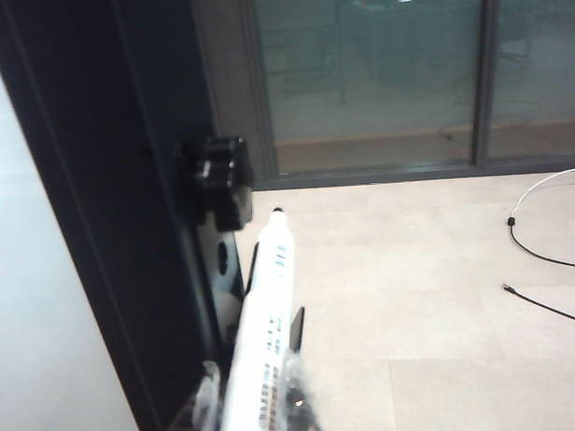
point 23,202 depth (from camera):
10 cm.
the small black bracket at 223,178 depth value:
9 cm.
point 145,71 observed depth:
7 cm.
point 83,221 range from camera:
9 cm.
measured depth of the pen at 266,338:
11 cm.
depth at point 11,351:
12 cm.
